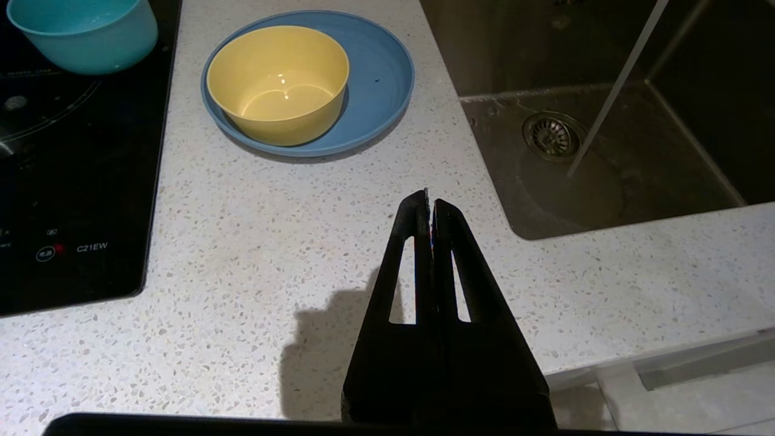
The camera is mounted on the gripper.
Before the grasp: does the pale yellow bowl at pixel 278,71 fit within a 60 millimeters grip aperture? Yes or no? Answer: no
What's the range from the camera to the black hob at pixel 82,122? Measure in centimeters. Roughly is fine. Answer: 35 centimeters.
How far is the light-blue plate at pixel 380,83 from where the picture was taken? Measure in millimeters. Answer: Maybe 381 millimeters.
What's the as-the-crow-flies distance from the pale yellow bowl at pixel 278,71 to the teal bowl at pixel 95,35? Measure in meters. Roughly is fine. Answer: It's about 0.15 meters.
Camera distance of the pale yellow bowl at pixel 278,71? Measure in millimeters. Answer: I'd estimate 373 millimeters.
